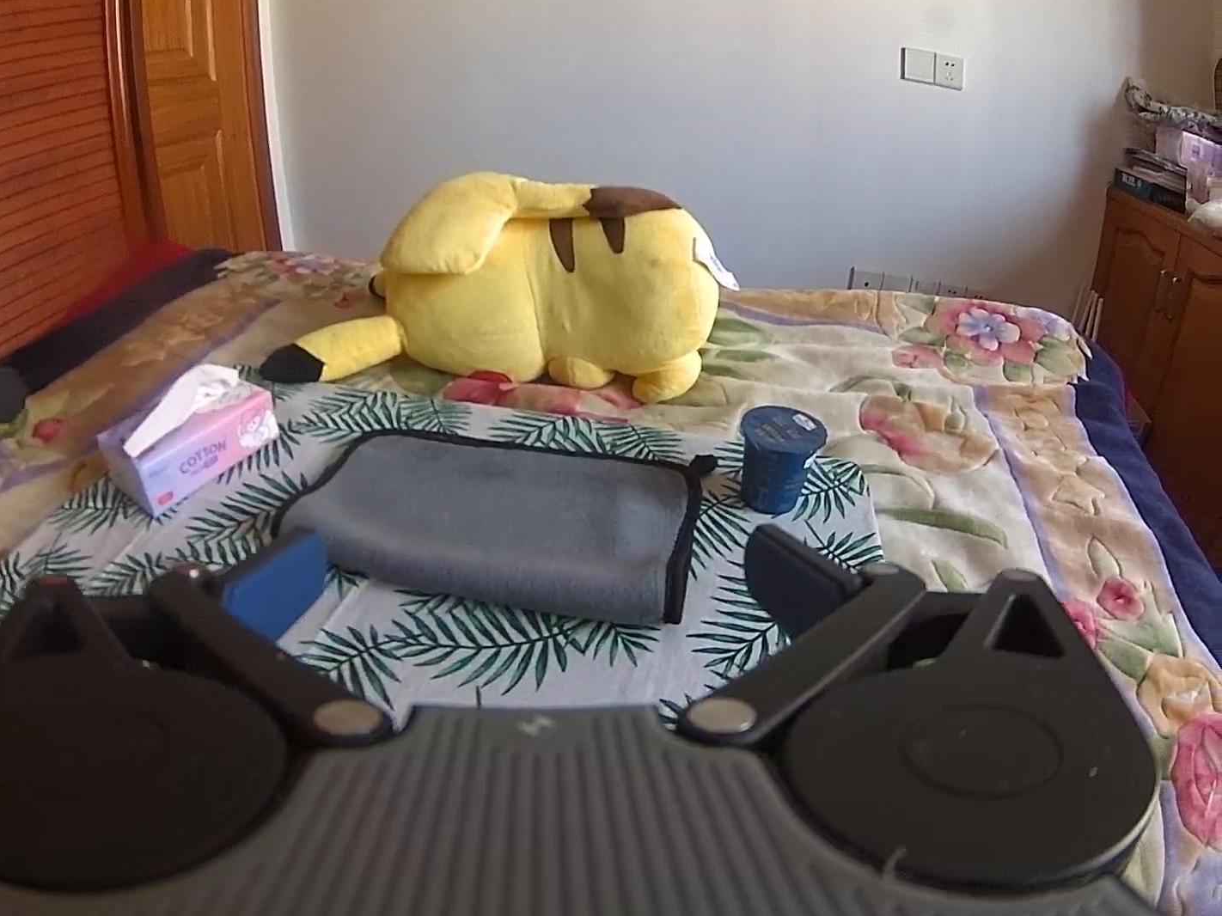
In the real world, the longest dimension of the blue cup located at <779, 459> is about 8cm.
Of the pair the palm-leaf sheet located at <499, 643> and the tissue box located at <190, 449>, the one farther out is the tissue box.
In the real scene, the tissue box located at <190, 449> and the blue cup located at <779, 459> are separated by 47cm, point to point.
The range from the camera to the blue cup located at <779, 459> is 44cm.
